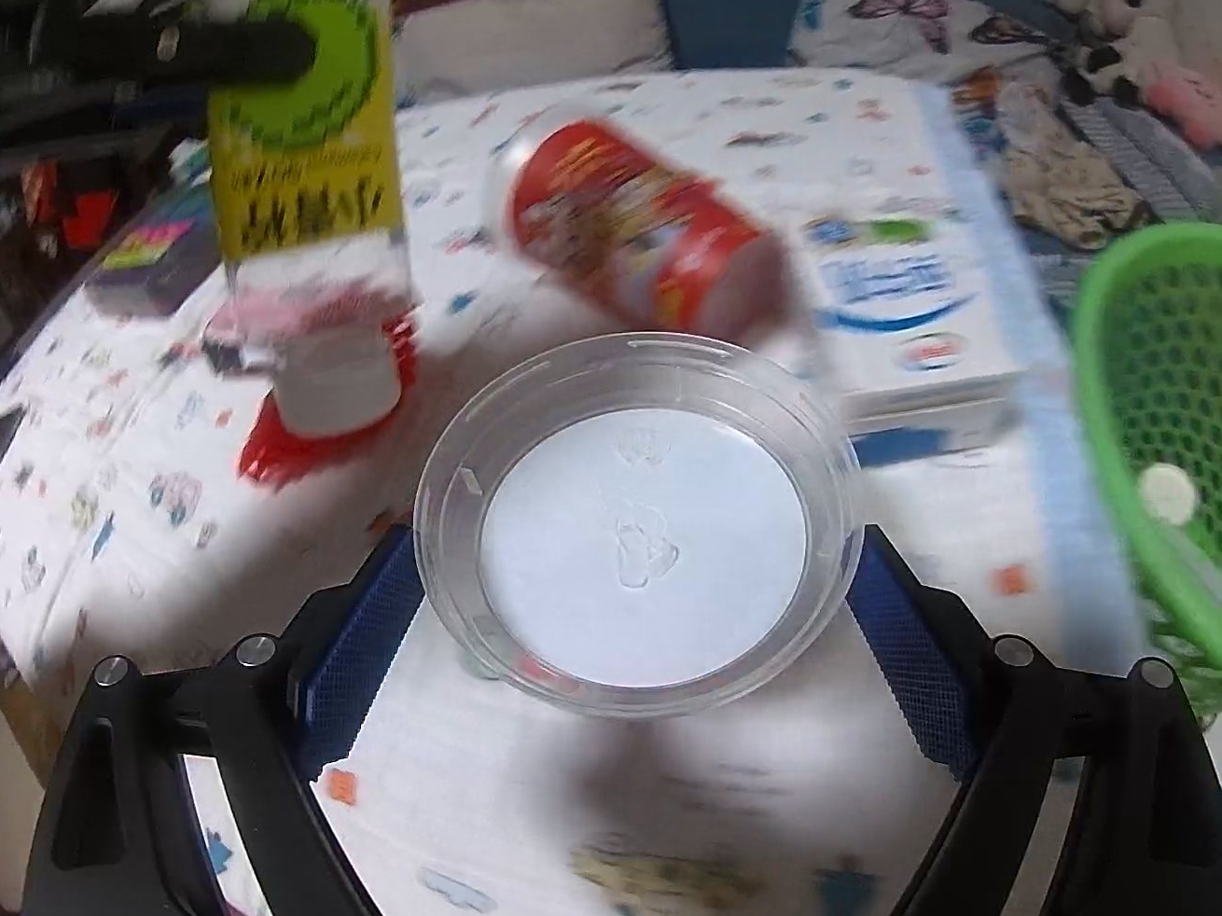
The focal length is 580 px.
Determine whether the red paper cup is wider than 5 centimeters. Yes.
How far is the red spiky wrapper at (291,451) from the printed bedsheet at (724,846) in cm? About 22.9 centimeters, straight-line.
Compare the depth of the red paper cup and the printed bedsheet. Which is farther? Probably the red paper cup.
